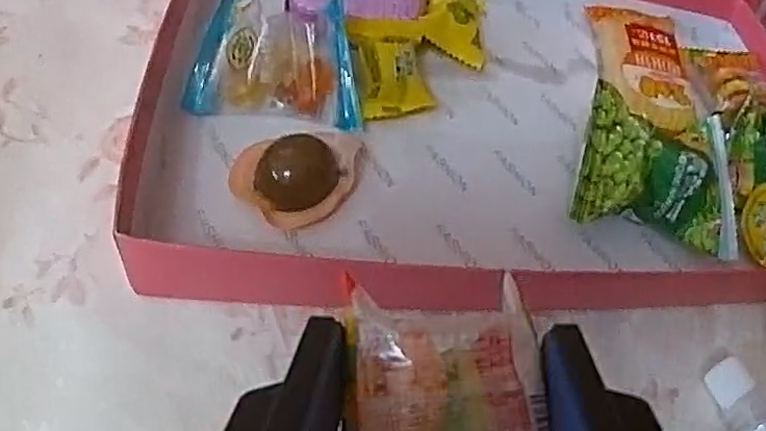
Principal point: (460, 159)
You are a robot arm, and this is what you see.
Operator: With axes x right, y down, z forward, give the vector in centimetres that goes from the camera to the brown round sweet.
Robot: -4.5, -0.1, 20.0
